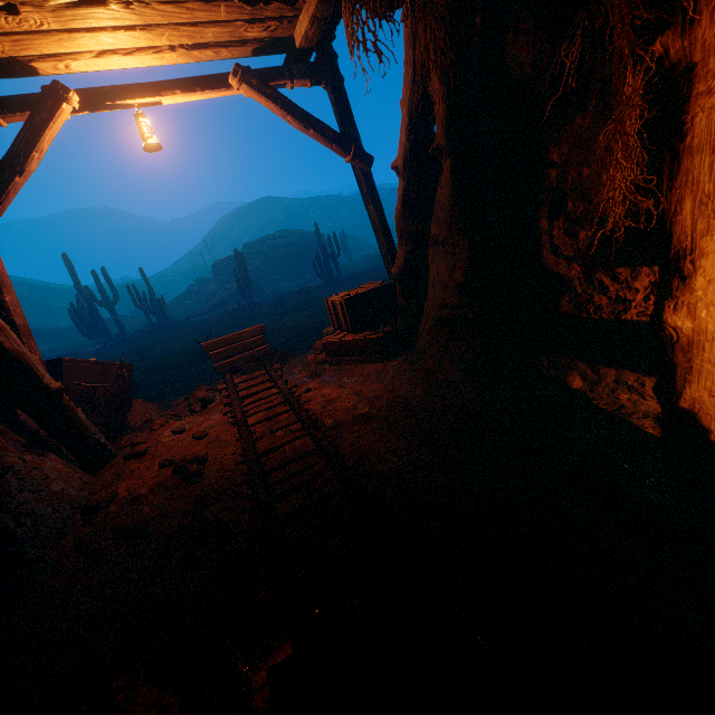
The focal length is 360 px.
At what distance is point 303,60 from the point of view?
493 centimetres

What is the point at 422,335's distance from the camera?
5.29 m

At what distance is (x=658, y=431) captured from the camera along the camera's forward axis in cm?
288

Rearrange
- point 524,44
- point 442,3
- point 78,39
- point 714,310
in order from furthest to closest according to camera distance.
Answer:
1. point 78,39
2. point 524,44
3. point 442,3
4. point 714,310

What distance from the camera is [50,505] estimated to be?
11.0 ft

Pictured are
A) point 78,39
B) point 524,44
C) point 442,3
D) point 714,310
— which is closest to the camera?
point 714,310

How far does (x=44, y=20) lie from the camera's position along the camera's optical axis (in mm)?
3299

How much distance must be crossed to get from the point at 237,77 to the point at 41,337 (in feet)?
116

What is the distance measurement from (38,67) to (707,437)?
6886mm

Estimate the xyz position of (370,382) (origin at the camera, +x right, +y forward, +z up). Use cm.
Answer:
(18, 504, -35)

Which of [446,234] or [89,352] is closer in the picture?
[446,234]

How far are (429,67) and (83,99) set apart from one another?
13.2 feet

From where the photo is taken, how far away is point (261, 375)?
6.64 meters

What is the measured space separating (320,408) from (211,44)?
4.66 meters

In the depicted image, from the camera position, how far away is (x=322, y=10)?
3.99m

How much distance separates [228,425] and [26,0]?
418 centimetres

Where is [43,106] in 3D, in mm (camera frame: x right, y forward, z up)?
(-3488, 3965, 2782)

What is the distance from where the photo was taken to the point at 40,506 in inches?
128

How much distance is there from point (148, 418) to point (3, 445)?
9.20ft

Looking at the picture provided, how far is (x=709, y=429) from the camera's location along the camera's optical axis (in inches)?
84.9

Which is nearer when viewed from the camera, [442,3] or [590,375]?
[442,3]

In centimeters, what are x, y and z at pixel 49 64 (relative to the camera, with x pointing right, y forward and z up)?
(-334, 388, 318)
